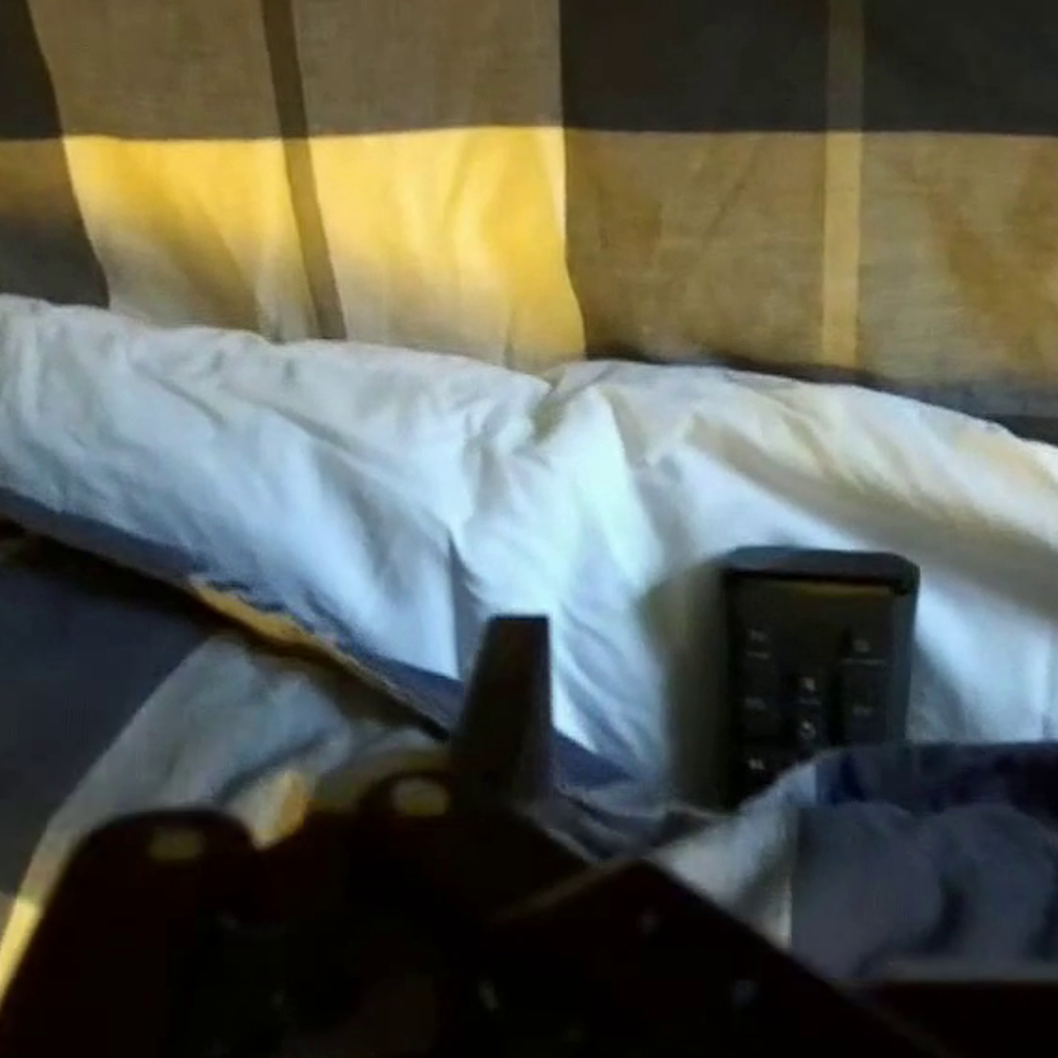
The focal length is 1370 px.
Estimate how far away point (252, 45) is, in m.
0.38
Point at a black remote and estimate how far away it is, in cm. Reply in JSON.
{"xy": [820, 606], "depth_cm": 34.1}
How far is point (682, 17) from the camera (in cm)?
35.5
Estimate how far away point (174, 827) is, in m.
0.11
